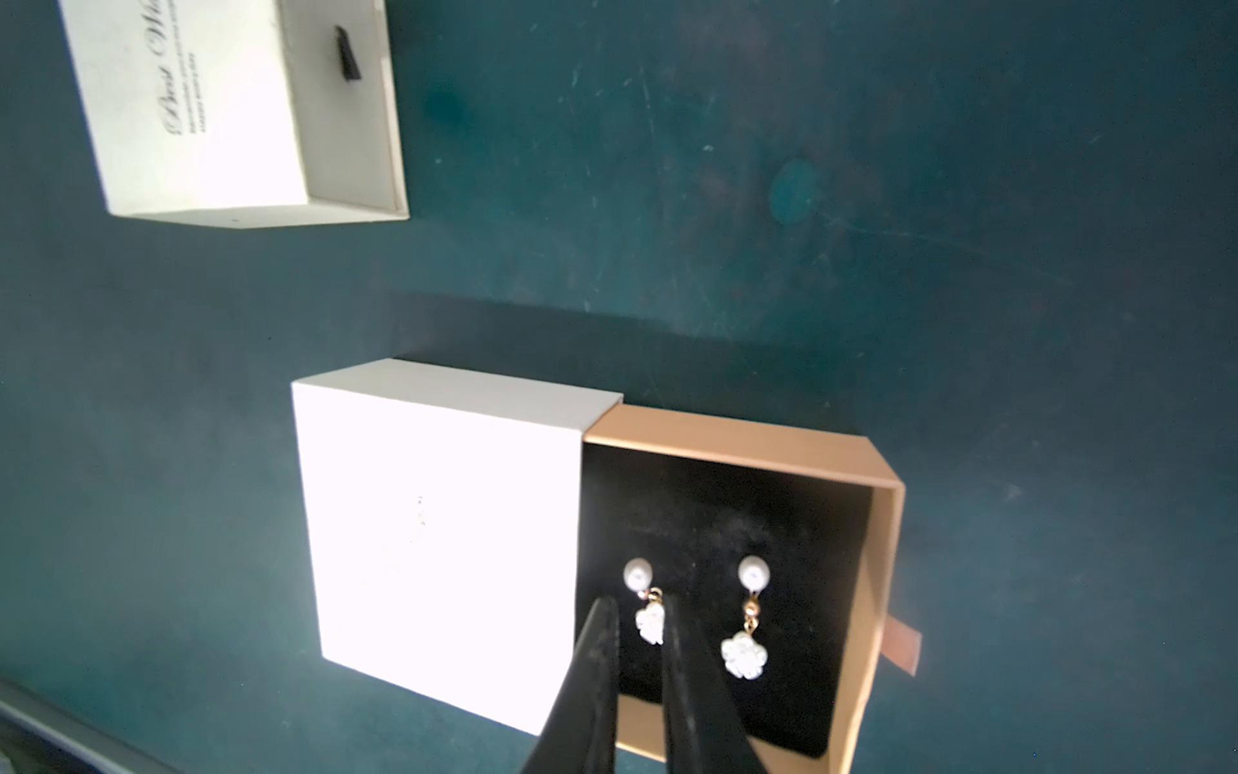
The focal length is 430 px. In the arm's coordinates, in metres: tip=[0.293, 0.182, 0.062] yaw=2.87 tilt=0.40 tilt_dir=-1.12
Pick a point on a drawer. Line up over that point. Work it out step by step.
Drawer: pixel (737, 439)
Spot straight below the gripper: (660, 541)
Offset right in the image ≈ 0.021 m
Offset up in the image ≈ 0.031 m
Image right, in the arm's axes = (cos(yaw), sin(yaw)) = (cos(2.87), sin(2.87)) = (-0.963, 0.268)
Image up, in the arm's axes = (-sin(yaw), cos(yaw)) = (-0.268, -0.963)
Move = offset right * image right + offset up * image up = 0.021 * (-0.963, 0.268) + 0.031 * (-0.268, -0.963) = (-0.029, -0.024) m
New position = tip + move = (0.293, 0.182) + (-0.029, -0.024) = (0.264, 0.158) m
Distance to move = sqrt((-0.029)^2 + (-0.024)^2) = 0.038 m
Lined up before moving (within 0.02 m)? 0.038 >= 0.02, so no
